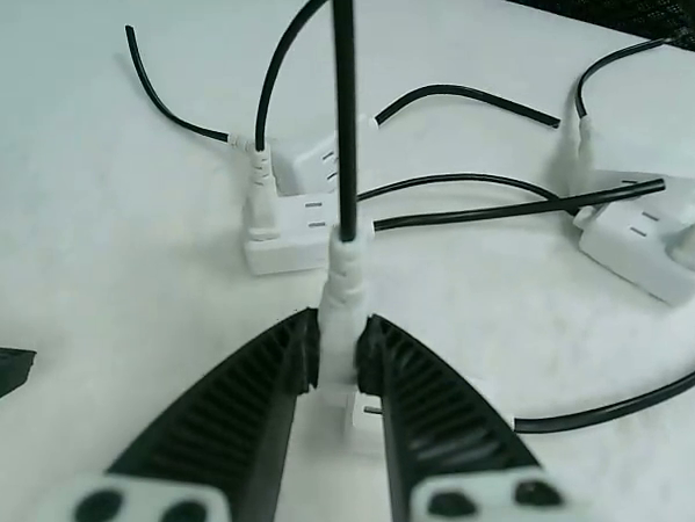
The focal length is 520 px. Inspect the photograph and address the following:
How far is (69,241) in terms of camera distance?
0.235 m

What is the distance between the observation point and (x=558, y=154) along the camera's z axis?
0.267 meters

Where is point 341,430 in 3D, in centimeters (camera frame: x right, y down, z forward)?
(-0.2, 5.8, 18.0)

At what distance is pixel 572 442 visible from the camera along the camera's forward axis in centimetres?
17.6

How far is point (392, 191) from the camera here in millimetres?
251

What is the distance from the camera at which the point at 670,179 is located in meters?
0.217

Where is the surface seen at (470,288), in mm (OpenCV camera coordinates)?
(51, 11, 216)

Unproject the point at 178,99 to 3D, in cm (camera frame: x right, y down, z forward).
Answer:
(-9.5, -9.1, 30.0)

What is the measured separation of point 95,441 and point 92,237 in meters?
0.095

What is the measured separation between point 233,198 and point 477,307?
0.405 feet

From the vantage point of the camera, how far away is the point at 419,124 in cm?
28.3

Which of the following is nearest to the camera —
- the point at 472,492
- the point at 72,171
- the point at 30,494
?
the point at 472,492

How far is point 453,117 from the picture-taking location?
11.29 inches

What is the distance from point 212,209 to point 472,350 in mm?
134

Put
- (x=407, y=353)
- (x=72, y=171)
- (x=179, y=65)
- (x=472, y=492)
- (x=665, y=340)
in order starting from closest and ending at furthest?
(x=472, y=492), (x=407, y=353), (x=665, y=340), (x=72, y=171), (x=179, y=65)

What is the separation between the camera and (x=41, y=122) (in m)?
0.288

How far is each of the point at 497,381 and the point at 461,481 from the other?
117 millimetres

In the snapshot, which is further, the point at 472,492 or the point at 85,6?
the point at 85,6

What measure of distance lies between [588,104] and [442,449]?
26.5cm

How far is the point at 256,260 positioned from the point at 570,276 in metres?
0.131

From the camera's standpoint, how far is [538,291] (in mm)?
214

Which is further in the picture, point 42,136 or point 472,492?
point 42,136
